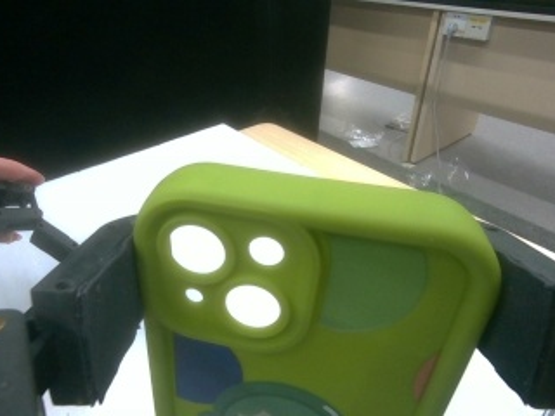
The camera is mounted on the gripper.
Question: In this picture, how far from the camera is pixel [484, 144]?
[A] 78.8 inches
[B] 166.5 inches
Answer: A

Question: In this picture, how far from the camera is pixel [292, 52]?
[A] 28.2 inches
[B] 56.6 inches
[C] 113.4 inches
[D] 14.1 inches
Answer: B

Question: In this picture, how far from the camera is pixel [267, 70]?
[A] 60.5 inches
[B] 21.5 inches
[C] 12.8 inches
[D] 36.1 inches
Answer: A

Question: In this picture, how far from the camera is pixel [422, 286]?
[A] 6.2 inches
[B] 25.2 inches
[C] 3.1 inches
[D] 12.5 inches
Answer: C

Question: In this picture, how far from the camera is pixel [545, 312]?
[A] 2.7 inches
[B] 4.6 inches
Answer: A

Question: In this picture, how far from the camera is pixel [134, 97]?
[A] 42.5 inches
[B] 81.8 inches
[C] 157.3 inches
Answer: A

